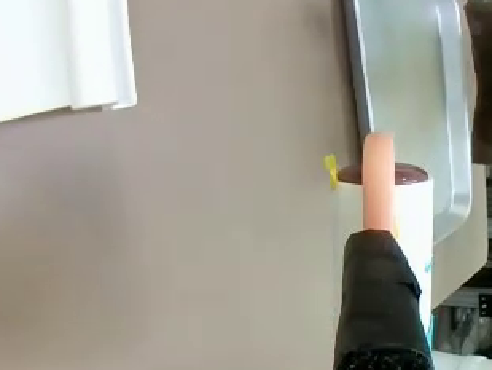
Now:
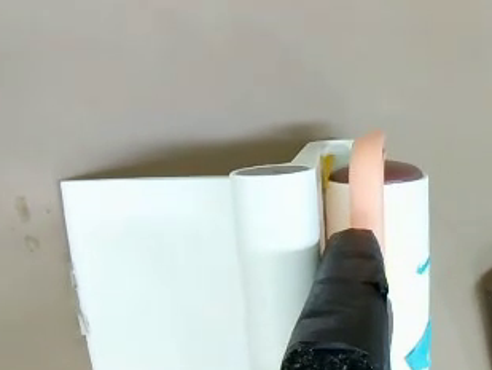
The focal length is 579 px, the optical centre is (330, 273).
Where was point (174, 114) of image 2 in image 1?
out of view
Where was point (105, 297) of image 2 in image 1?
out of view
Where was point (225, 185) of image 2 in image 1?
out of view
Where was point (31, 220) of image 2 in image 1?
out of view
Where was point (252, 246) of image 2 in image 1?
out of view
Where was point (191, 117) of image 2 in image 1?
out of view
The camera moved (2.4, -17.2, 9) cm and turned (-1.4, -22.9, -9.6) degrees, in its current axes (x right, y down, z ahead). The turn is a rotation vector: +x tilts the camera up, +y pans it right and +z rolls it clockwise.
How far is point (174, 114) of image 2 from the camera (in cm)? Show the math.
Same point in image 1: out of view, so can't triangulate
Estimated depth ≈ 23.2 cm
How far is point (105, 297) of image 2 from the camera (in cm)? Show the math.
Same point in image 1: out of view, so can't triangulate
Estimated depth ≈ 21.8 cm
